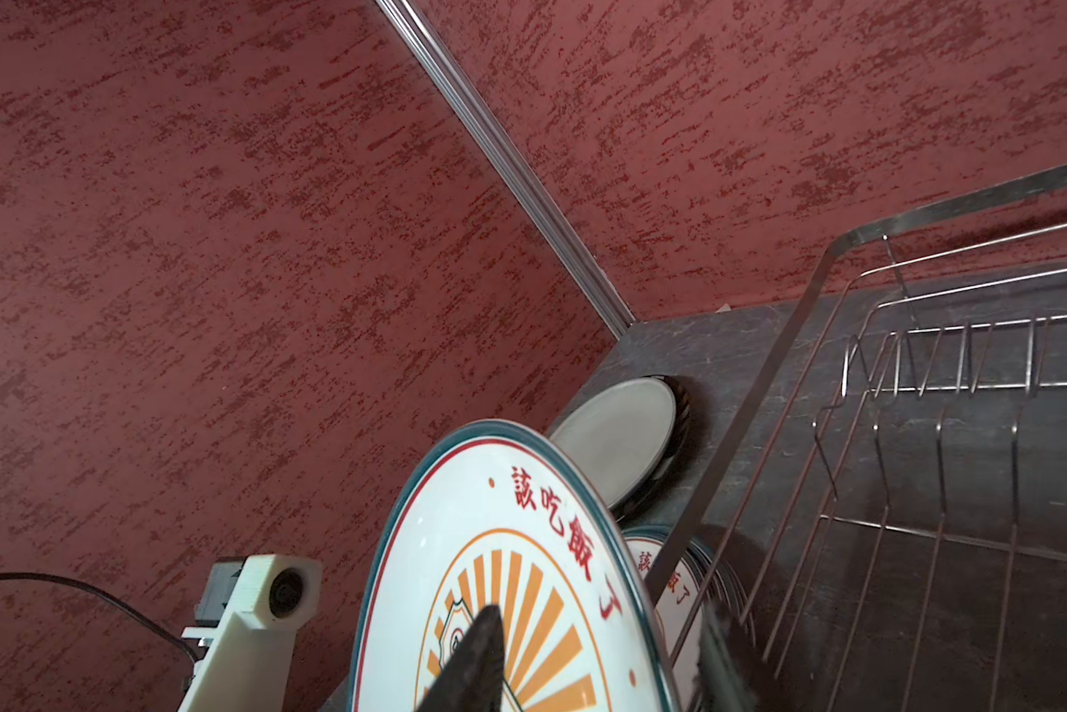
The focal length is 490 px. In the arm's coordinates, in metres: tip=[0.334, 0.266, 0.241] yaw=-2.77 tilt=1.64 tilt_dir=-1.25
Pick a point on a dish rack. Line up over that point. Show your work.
Dish rack: at (1062, 397)
Where the gripper would land: (648, 695)
Offset right in the picture ≈ 0.205 m
Offset up in the picture ≈ 0.203 m
Picture right, in the arm's axes = (cos(yaw), sin(yaw)) = (cos(-2.77), sin(-2.77)) = (-0.932, -0.363)
Picture up, in the arm's axes = (-sin(yaw), cos(yaw)) = (0.363, -0.932)
Move = offset right × picture right + offset up × picture up = 0.205 × (-0.932, -0.363) + 0.203 × (0.363, -0.932) = (-0.117, -0.264) m
New position = tip + move = (0.334, 0.266) + (-0.117, -0.264) = (0.217, 0.002) m
Distance to move = √((-0.117)² + (-0.264)²) = 0.289 m
Lined up already (within 0.02 m)? 0.289 ≥ 0.02, so no
